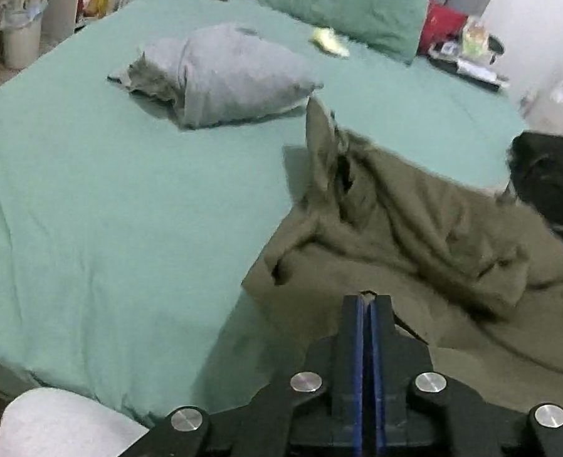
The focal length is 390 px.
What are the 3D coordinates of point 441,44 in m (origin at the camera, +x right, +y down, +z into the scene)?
(0.640, -0.772, 1.383)

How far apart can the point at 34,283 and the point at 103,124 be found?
28.7 cm

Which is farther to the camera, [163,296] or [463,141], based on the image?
[463,141]

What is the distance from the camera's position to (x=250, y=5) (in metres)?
1.173

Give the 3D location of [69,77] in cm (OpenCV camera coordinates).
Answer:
(-39.9, -25.7, 59.0)

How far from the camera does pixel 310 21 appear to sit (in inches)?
47.28

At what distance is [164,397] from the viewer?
12.27 inches

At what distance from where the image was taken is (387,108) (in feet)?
2.849

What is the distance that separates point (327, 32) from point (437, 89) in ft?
1.313

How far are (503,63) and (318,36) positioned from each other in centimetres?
154.2

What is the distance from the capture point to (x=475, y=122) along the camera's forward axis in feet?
3.315

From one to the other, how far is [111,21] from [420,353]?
100.5 cm

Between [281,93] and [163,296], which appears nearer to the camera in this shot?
[163,296]

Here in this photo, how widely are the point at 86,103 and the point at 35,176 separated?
0.184 meters

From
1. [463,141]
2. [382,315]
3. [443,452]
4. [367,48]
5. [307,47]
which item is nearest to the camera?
[443,452]

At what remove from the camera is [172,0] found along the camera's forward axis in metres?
1.015

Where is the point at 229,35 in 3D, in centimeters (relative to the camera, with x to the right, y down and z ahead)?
(-10.5, -33.3, 62.0)

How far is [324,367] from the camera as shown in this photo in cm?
8.2

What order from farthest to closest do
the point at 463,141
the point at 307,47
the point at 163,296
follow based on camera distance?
the point at 307,47
the point at 463,141
the point at 163,296

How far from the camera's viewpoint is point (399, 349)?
0.277ft

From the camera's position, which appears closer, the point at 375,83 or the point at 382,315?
the point at 382,315

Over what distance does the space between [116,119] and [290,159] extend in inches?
11.27

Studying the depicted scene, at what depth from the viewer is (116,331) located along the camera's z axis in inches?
13.37
